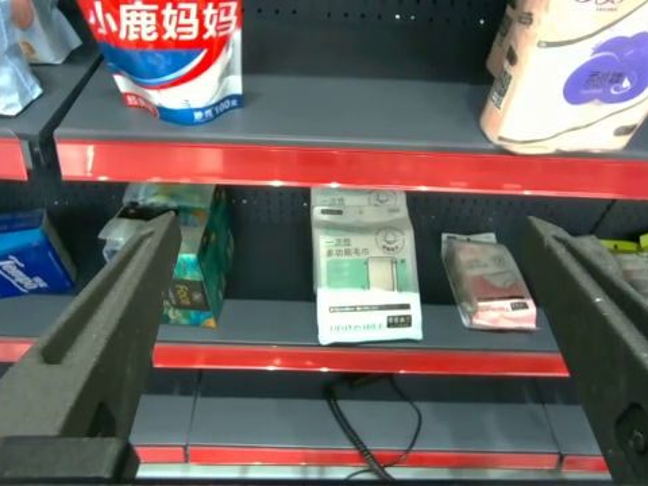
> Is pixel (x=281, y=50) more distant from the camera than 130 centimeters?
No
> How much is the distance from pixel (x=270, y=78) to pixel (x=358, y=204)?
Roughly 29.6 centimeters
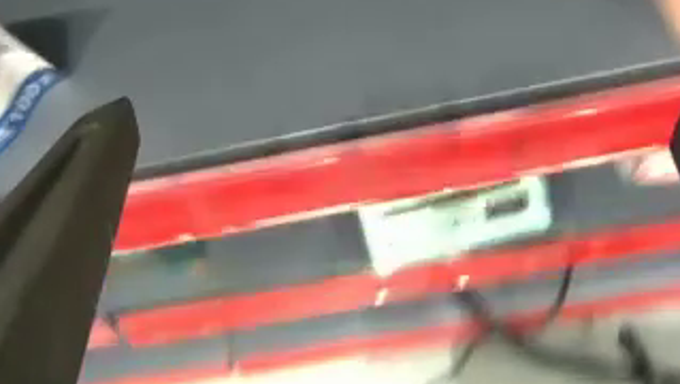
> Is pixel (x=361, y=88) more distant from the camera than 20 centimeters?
Yes
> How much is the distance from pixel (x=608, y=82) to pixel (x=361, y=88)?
Roughly 10.8 centimeters
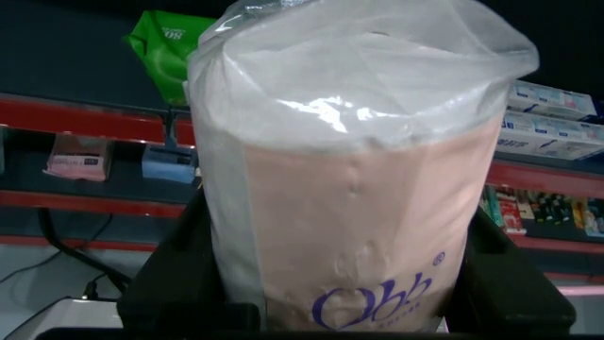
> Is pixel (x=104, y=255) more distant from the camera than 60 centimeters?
Yes
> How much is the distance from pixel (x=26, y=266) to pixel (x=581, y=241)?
Roughly 177.9 centimeters
